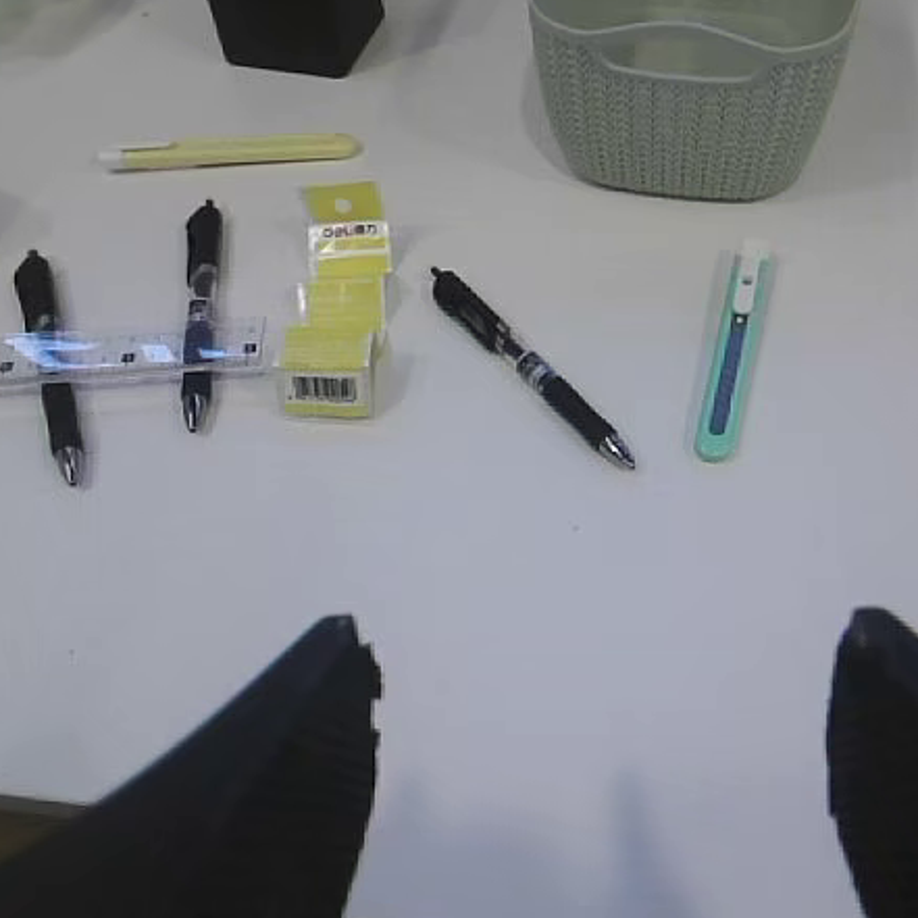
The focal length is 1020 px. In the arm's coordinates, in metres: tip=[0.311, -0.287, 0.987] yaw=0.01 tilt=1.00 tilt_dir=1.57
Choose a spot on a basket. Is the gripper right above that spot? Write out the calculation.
Basket: at (696, 73)
Where the gripper would land: (581, 915)
Error right in the image ~ 0.053 m
Error up in the image ~ 0.330 m
Image right, in the arm's axes = (cos(yaw), sin(yaw)) = (cos(0.01), sin(0.01)) = (1.000, 0.010)
Image up, in the arm's axes = (-sin(yaw), cos(yaw)) = (-0.010, 1.000)
Move = error right * image right + error up * image up = 0.053 * (1.000, 0.010) + 0.330 * (-0.010, 1.000) = (0.050, 0.331) m
Goal = tip + move = (0.311, -0.287) + (0.050, 0.331) = (0.361, 0.044) m
Length of the move = sqrt(0.050**2 + 0.331**2) = 0.335 m
Lined up (within 0.02 m)? 0.335 >= 0.02, so no
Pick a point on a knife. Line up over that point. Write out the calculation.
Knife: at (727, 350)
Where the gripper would land: (581, 915)
Error right in the image ~ 0.065 m
Error up in the image ~ 0.222 m
Image right, in the arm's axes = (cos(yaw), sin(yaw)) = (cos(0.01), sin(0.01)) = (1.000, 0.010)
Image up, in the arm's axes = (-sin(yaw), cos(yaw)) = (-0.010, 1.000)
Move = error right * image right + error up * image up = 0.065 * (1.000, 0.010) + 0.222 * (-0.010, 1.000) = (0.063, 0.223) m
Goal = tip + move = (0.311, -0.287) + (0.063, 0.223) = (0.374, -0.064) m
Length of the move = sqrt(0.063**2 + 0.223**2) = 0.232 m
Lined up already (within 0.02 m)? 0.232 >= 0.02, so no
